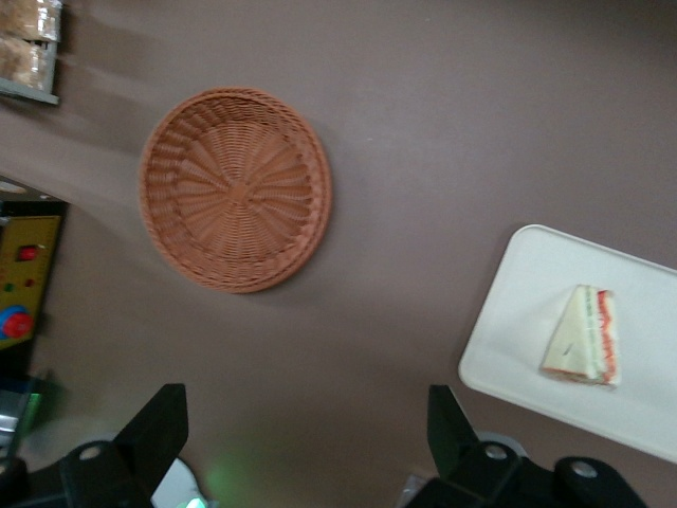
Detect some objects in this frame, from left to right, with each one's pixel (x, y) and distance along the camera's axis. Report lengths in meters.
- yellow control box: [31, 219]; 0.620 m
- brown wicker basket: [235, 185]; 0.631 m
- white tray: [540, 267]; 0.597 m
- packaged food: [583, 347]; 0.535 m

